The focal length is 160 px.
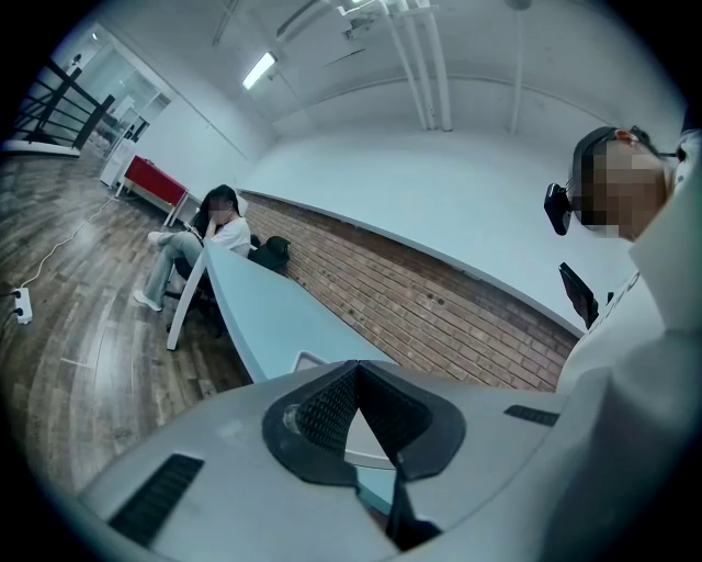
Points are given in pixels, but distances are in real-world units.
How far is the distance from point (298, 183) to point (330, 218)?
0.759 m

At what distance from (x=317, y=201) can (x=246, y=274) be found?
109.1 cm

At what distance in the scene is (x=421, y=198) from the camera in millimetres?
1042

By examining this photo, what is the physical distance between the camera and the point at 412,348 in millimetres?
906

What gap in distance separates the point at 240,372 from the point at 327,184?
182.1 centimetres

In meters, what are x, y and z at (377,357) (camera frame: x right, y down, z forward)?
(0.118, 0.392, 0.814)

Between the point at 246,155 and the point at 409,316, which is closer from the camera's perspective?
the point at 409,316

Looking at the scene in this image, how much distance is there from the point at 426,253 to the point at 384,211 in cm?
42.6

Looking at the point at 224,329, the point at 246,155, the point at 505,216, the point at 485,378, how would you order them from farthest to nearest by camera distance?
the point at 246,155
the point at 224,329
the point at 505,216
the point at 485,378

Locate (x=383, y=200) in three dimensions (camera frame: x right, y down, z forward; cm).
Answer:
(21.3, -61.6, 116.6)

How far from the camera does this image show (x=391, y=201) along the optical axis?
3.718ft

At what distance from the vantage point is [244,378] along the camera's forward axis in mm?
979

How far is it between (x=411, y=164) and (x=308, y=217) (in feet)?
3.675

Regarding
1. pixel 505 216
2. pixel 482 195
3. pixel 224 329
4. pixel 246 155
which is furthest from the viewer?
pixel 246 155

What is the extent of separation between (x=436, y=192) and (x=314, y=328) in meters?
1.151

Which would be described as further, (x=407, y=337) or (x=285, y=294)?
(x=407, y=337)

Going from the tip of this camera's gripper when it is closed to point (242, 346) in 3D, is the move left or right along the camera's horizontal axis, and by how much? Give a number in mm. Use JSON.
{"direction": "left", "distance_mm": 257}

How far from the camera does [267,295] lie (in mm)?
635

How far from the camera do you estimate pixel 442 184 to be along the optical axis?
1008 mm

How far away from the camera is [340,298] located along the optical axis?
1.197 m

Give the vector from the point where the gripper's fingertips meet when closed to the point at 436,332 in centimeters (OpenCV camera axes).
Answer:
(46.0, 23.7, 77.5)

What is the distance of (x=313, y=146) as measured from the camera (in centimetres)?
203.7

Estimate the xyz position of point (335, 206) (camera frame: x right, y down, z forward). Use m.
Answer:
(-0.172, -0.646, 1.347)

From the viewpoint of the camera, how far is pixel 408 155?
4.037 feet

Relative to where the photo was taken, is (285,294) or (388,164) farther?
(388,164)

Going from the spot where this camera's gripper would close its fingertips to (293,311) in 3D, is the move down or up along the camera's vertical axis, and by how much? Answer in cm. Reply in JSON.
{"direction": "down", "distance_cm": 7.3}

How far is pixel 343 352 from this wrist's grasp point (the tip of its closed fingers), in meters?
0.541
